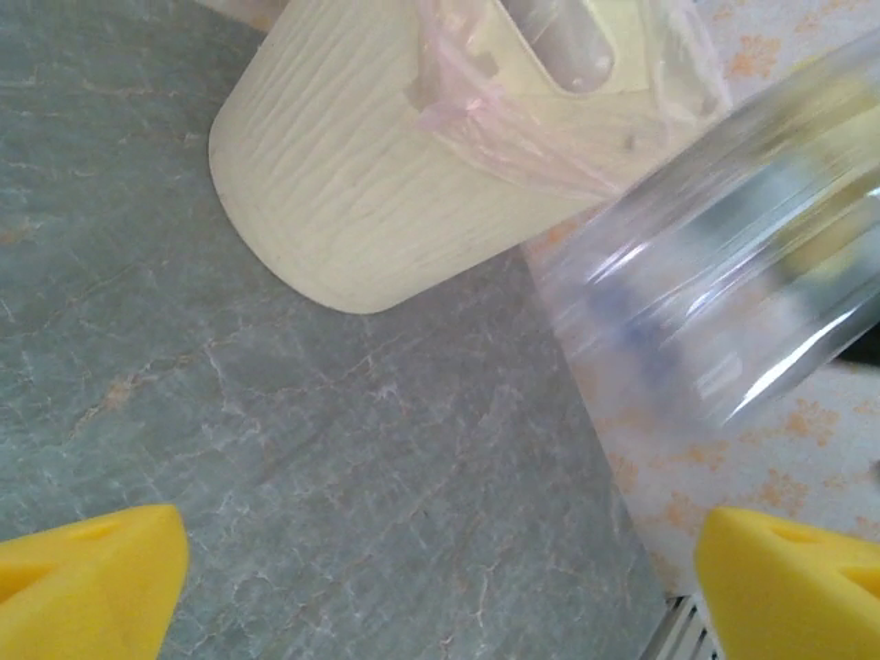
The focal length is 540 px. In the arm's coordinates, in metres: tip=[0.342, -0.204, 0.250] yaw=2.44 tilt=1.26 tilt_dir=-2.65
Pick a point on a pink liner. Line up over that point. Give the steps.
Pink liner: at (481, 110)
Spot straight below the gripper: (20, 643)
Gap right in the picture ≈ 0.055 m
Gap up in the picture ≈ 0.217 m
Picture right, in the arm's axes = (cos(yaw), sin(yaw)) = (cos(2.44), sin(2.44)) = (-0.764, 0.645)
Picture up, in the arm's axes = (-sin(yaw), cos(yaw)) = (-0.645, -0.764)
Move = gap right * picture right + gap up * picture up = 0.055 * (-0.764, 0.645) + 0.217 * (-0.645, -0.764) = (-0.182, -0.130) m
Target = tip + move = (0.342, -0.204) + (-0.182, -0.130) = (0.160, -0.334) m
Distance to move = sqrt((-0.182)^2 + (-0.130)^2) = 0.224 m
Already lined up (within 0.02 m)? 0.224 >= 0.02, so no
